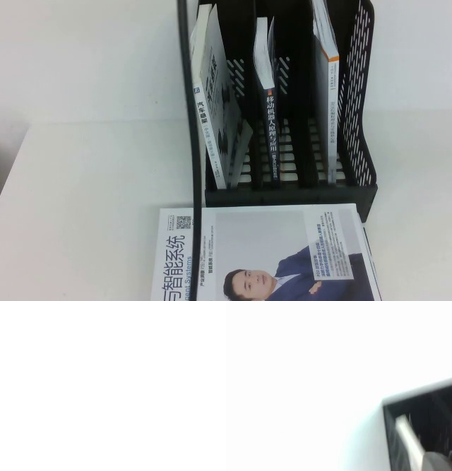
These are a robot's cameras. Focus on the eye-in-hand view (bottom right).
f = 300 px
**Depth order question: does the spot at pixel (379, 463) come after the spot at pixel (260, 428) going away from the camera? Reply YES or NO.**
YES

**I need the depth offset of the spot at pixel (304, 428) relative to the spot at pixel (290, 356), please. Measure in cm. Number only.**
7.7

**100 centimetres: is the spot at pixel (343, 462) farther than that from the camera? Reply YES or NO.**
NO

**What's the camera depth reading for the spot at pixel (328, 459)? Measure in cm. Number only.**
58.2

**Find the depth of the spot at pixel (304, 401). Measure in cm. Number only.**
47.5

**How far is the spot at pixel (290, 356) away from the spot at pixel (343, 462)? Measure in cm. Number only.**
27.3

